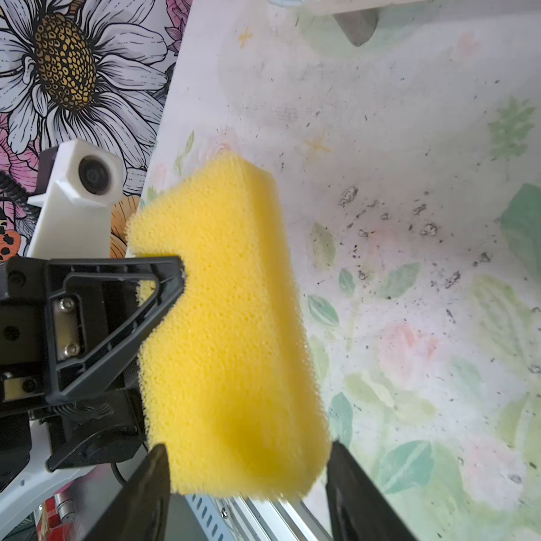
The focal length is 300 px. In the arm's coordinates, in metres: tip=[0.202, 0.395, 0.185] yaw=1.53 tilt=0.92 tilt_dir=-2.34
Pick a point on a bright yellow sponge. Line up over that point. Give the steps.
Bright yellow sponge: pixel (233, 406)
Spot straight below the gripper: (273, 446)
Offset right in the picture ≈ -0.014 m
Offset up in the picture ≈ 0.010 m
Picture right, in the arm's axes = (cos(yaw), sin(yaw)) = (cos(1.53), sin(1.53)) = (0.041, 0.999)
Picture up, in the arm's axes = (-sin(yaw), cos(yaw)) = (-0.999, 0.041)
Move = offset right × picture right + offset up × picture up = -0.014 × (0.041, 0.999) + 0.010 × (-0.999, 0.041) = (-0.011, -0.014) m
Target = tip + move = (0.202, 0.395) + (-0.011, -0.014) = (0.191, 0.381) m
Length of the move = √((-0.011)² + (-0.014)²) = 0.018 m
Lined up before moving (within 0.02 m)? 0.018 < 0.02, so yes
